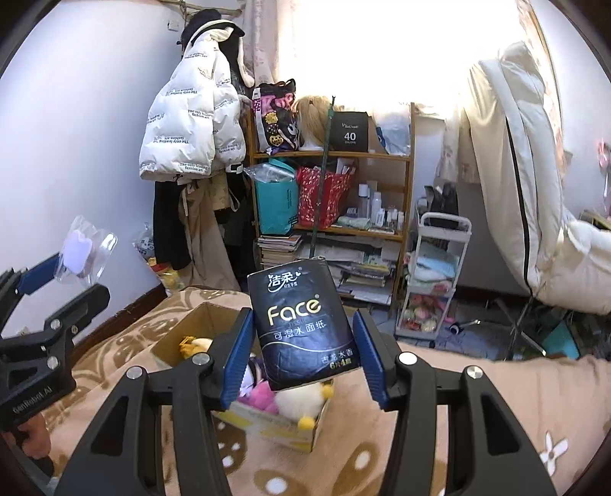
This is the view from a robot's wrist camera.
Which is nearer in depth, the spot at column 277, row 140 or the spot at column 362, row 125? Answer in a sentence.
It's the spot at column 362, row 125.
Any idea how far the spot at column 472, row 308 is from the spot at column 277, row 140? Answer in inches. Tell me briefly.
Somewhere around 51.8 in.
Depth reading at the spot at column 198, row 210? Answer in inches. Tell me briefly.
40.2 in, roughly.
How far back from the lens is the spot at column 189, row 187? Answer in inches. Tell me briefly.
Looks like 37.3 in.
